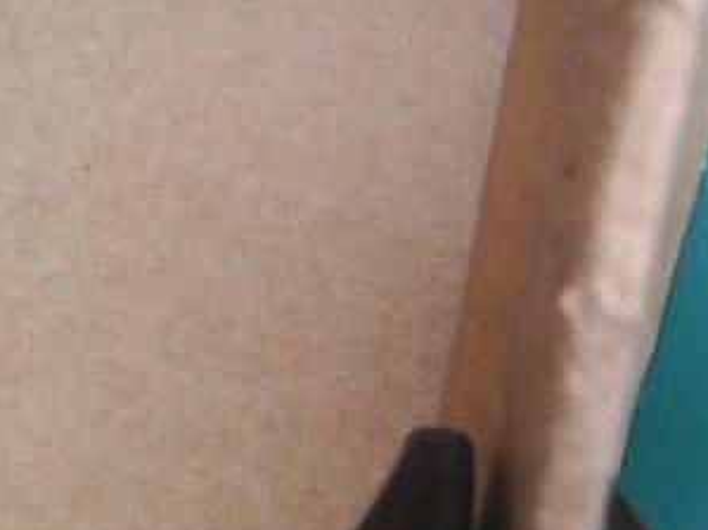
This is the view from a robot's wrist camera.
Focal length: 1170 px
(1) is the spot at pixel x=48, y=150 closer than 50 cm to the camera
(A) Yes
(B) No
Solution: (A) Yes
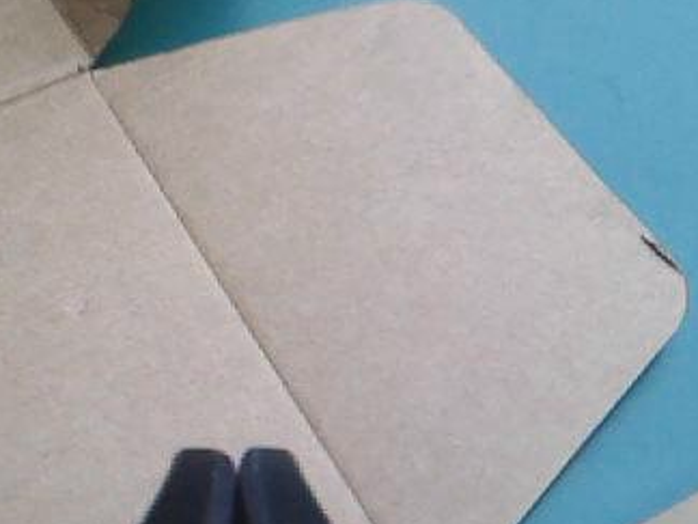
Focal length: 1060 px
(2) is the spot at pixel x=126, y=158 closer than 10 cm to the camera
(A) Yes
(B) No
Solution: (B) No
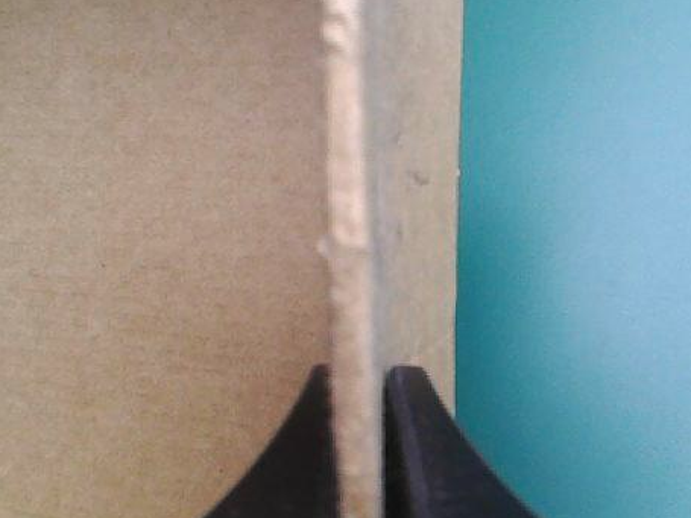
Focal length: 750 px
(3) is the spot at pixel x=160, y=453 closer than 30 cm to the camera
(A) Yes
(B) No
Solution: (A) Yes
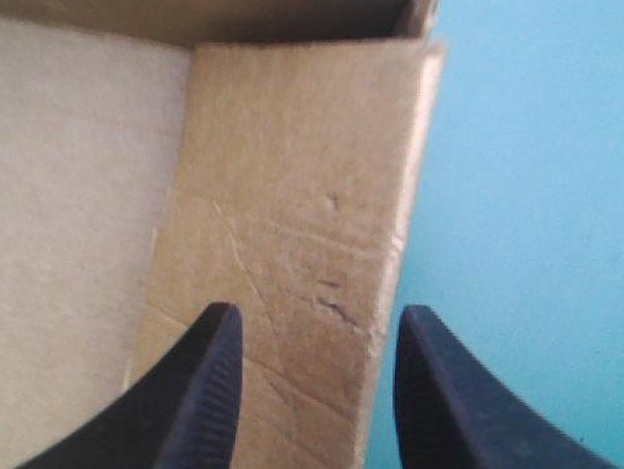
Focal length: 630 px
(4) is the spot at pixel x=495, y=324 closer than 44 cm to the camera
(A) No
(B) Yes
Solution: (B) Yes
